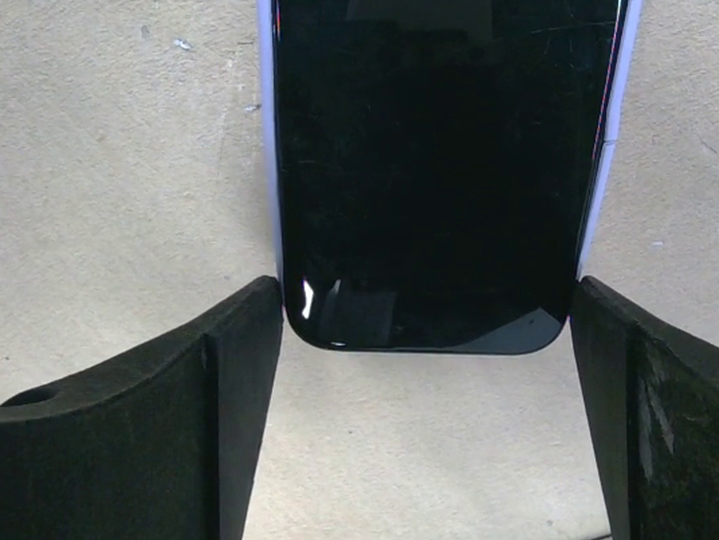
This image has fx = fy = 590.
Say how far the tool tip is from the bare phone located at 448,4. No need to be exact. 7cm.
